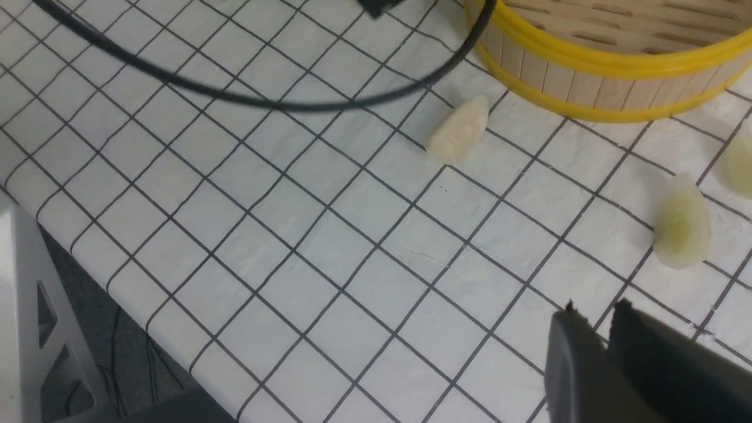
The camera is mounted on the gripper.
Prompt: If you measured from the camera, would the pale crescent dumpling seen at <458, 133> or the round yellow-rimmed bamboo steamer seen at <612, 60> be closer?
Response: the round yellow-rimmed bamboo steamer

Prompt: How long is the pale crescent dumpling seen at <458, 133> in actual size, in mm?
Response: 58 mm

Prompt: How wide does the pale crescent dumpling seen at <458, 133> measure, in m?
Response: 0.029 m

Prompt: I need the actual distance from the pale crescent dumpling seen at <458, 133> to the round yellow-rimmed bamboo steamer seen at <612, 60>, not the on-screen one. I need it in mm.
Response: 110 mm

